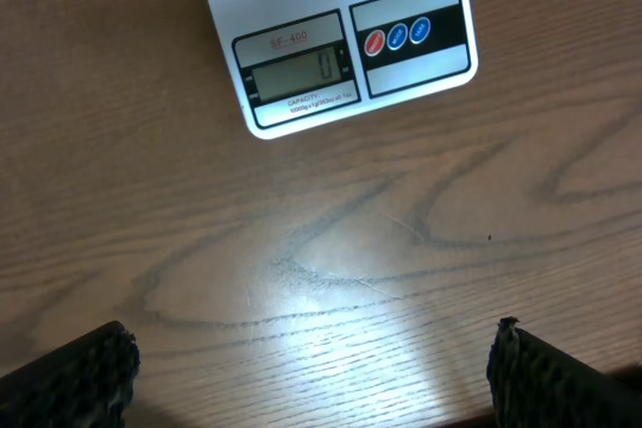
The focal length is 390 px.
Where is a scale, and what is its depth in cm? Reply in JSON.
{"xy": [333, 58], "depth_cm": 23.5}
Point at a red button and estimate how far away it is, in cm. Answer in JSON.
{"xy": [376, 41], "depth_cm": 23.4}
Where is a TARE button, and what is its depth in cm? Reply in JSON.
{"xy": [421, 27], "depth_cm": 23.4}
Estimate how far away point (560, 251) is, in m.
0.279
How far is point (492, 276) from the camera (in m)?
0.280
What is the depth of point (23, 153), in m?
0.253
